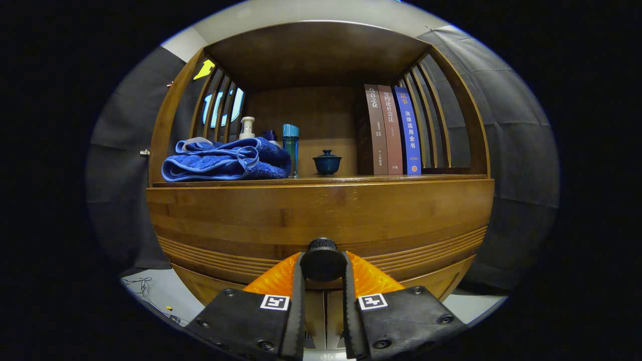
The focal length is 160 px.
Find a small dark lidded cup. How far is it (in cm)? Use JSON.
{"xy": [327, 162], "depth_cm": 39.2}
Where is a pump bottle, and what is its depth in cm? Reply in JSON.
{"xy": [270, 135], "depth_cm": 39.2}
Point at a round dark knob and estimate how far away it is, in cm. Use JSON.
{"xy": [322, 260], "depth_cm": 11.2}
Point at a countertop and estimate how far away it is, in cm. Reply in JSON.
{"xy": [401, 177], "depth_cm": 15.0}
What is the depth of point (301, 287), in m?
0.082
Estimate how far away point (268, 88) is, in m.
0.466
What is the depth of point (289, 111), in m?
0.491
